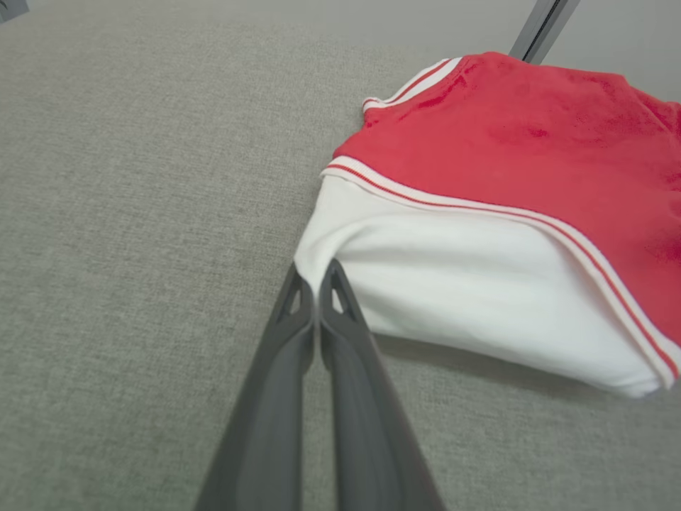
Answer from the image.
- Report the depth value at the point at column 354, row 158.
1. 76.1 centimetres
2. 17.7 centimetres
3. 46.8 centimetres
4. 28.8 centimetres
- 2.
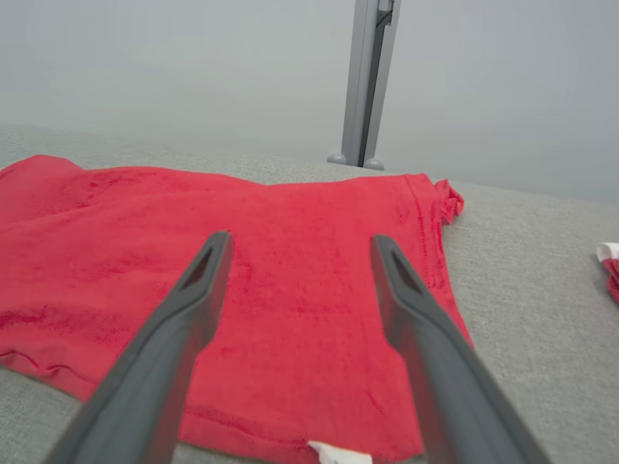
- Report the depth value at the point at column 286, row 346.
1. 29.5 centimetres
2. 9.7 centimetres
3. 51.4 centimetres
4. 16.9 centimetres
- 4.
